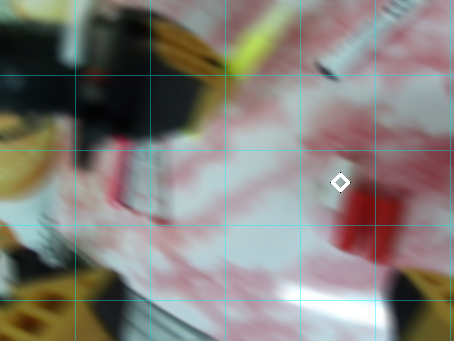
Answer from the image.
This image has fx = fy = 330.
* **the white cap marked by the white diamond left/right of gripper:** right
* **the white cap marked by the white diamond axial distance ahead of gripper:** 10.4 cm
